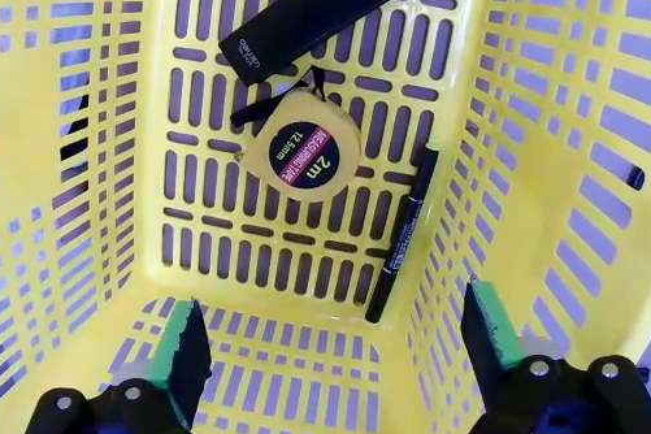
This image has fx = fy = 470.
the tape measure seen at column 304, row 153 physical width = 55 mm.
